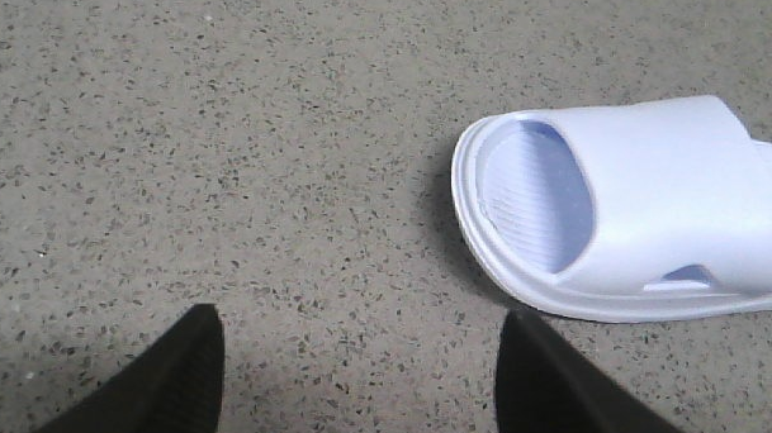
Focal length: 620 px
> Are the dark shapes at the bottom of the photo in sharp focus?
No, the dark shapes at the bottom are blurry.
> L/R offset to the slipper @ 631,212 from the tips? Answer in cm.
10.0 right
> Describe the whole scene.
A white slipper lies on a grey, speckled floor at the right of the view, with part of it cut off by the edge of the photo. Two dark gripper fingers reach in from the bottom. The rest of the floor is bare.
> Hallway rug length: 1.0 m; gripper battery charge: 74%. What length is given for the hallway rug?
The hallway rug's length is given as 1.0 m.
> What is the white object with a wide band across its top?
It is a white slide-style slipper.
